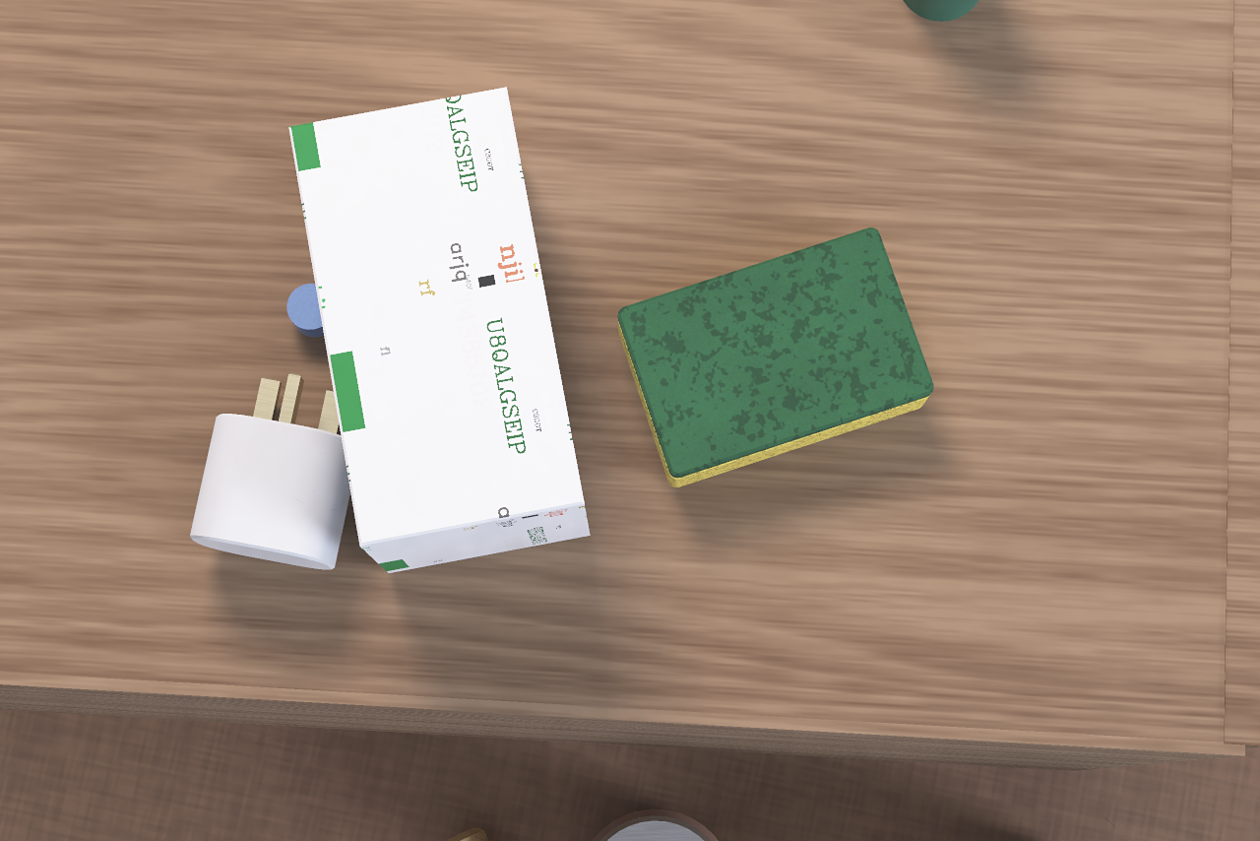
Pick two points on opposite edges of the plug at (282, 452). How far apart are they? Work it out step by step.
True size ≈ 6.0 cm
Endpoints: (260, 558), (299, 376)
Size in pixels = √((299 − 260)² + (558 − 376)²) = 186 px
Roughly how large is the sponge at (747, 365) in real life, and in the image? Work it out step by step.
True size ≈ 9.1 cm
Endpoints: (641, 400), (907, 313)
Size in pixels = √((907 − 641)² + (400 − 313)²) = 280 px
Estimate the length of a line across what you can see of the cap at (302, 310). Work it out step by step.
True size ≈ 1.6 cm
Endpoints: (299, 287), (307, 334)
Size in pixels = √((307 − 299)² + (334 − 287)²) = 48 px
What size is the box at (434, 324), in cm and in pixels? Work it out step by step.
True size ≈ 14.5 cm
Endpoints: (395, 108), (477, 555)
Size in pixels = √((477 − 395)² + (555 − 108)²) = 454 px
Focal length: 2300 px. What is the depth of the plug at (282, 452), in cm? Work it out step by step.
Depth = focal length × true size ÷ size in pixels = 2300 × 6.0 ÷ 186 = 74.2 cm
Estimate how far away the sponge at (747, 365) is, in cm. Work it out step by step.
Depth = focal length × true size ÷ size in pixels = 2300 × 9.1 ÷ 280 = 74.8 cm
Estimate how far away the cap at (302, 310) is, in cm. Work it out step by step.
Depth = focal length × true size ÷ size in pixels = 2300 × 1.6 ÷ 48 = 76.7 cm
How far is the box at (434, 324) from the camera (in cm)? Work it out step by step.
Depth = focal length × true size ÷ size in pixels = 2300 × 14.5 ÷ 454 = 73.5 cm
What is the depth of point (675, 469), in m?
0.738
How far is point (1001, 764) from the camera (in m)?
1.014
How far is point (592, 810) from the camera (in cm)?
104.7
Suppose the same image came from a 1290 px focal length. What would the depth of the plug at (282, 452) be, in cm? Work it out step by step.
Depth = focal length × true size ÷ size in pixels = 1290 × 6.0 ÷ 186 = 41.6 cm
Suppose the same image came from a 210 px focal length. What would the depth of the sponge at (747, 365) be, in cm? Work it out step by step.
Depth = focal length × true size ÷ size in pixels = 210 × 9.1 ÷ 280 = 6.8 cm
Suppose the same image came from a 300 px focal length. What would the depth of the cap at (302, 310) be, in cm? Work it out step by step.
Depth = focal length × true size ÷ size in pixels = 300 × 1.6 ÷ 48 = 10.0 cm
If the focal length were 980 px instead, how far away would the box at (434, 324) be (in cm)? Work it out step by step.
Depth = focal length × true size ÷ size in pixels = 980 × 14.5 ÷ 454 = 31.3 cm
